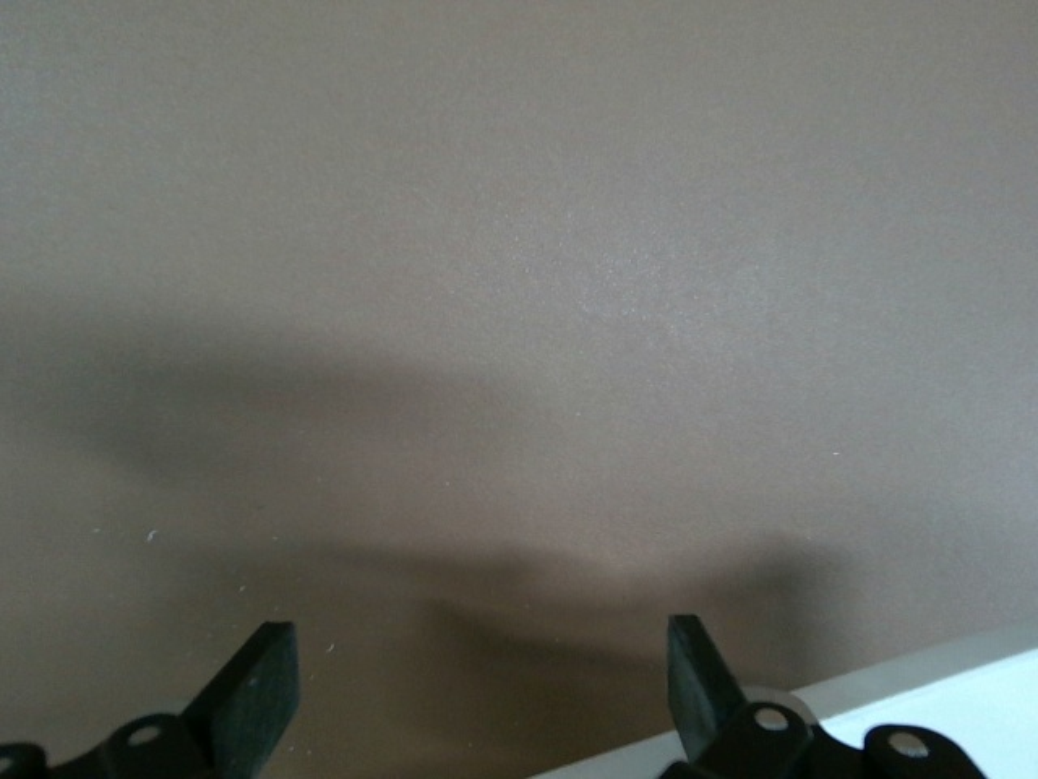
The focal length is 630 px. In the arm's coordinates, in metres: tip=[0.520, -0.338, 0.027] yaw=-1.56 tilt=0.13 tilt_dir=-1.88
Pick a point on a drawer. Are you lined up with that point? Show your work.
Drawer: at (949, 714)
Going straight down, the gripper lands at: (477, 576)
Error right in the picture ~ 0.146 m
Error up in the picture ~ -0.044 m
Picture right, in the arm's axes = (cos(yaw), sin(yaw)) = (cos(-1.56), sin(-1.56)) = (0.011, -1.000)
Picture up, in the arm's axes = (-sin(yaw), cos(yaw)) = (1.000, 0.011)
Move = error right * picture right + error up * picture up = 0.146 * (0.011, -1.000) + (-0.044) * (1.000, 0.011) = (-0.042, -0.146) m
Goal = tip + move = (0.520, -0.338) + (-0.042, -0.146) = (0.478, -0.484) m
Distance to move = sqrt((-0.042)**2 + (-0.146)**2) = 0.152 m
Lined up (within 0.02 m)? 0.152 >= 0.02, so no
